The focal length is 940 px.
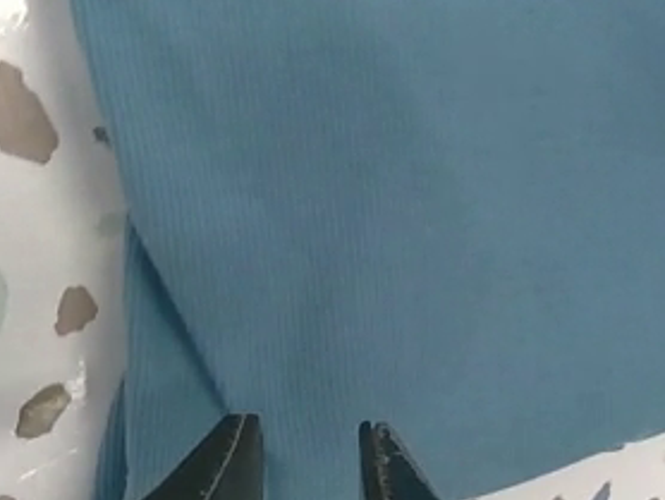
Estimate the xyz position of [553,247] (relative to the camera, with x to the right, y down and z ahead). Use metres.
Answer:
(0.056, -0.001, 0.233)

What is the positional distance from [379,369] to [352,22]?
0.077 metres

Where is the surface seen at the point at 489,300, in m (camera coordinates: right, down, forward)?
(0.038, 0.012, 0.224)

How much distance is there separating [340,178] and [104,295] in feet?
0.188

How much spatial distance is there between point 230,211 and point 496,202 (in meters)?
0.068

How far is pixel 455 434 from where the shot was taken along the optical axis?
227 mm

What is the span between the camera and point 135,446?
195 mm

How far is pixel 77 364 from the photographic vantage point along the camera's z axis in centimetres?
20.3

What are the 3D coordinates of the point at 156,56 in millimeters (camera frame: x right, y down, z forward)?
(-34, -37, 182)

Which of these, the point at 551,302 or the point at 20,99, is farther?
the point at 551,302

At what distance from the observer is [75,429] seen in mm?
205

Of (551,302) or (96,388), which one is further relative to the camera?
(551,302)

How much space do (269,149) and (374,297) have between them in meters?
0.041

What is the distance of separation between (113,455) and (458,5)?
127 millimetres

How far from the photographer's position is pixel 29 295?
0.197 m

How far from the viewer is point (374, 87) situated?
20.2 centimetres

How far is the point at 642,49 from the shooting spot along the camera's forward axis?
0.239 meters

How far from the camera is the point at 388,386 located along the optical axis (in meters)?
0.215

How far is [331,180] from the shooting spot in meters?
0.200

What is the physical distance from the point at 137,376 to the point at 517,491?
0.126 meters
